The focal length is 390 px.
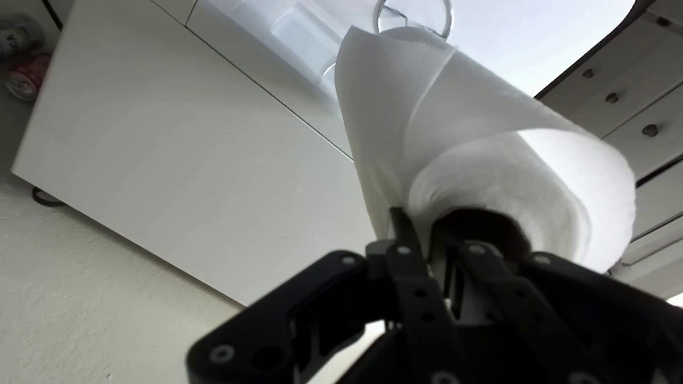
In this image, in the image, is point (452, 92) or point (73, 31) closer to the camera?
point (452, 92)

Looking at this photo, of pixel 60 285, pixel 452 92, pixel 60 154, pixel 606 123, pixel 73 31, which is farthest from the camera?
pixel 606 123

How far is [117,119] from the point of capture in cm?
47.9

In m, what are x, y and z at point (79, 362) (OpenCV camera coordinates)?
(-0.366, 0.235, 0.542)

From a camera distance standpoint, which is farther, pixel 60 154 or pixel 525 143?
pixel 60 154

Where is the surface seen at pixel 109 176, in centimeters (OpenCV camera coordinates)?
(-31.9, -2.3, 53.3)

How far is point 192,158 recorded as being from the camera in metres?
0.503

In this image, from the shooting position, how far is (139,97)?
1.504ft

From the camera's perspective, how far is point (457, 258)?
0.125 m

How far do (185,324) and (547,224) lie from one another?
2.094 feet

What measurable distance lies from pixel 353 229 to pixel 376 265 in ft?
1.377

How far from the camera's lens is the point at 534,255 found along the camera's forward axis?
122 mm

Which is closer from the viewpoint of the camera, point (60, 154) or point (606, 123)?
point (60, 154)

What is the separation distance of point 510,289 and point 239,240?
52.3cm

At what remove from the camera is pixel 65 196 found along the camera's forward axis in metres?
0.562

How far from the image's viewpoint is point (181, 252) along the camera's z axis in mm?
608

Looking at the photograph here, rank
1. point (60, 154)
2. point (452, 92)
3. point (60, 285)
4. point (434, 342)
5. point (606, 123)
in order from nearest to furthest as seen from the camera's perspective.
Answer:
1. point (434, 342)
2. point (452, 92)
3. point (60, 154)
4. point (60, 285)
5. point (606, 123)

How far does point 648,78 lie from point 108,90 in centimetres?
122.0

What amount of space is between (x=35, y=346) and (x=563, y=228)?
2.138 ft

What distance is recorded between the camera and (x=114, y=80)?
0.448m

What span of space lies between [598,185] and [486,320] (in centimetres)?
8.7

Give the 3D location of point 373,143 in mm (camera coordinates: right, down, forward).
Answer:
(14, -24, 189)

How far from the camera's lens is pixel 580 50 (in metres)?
0.671
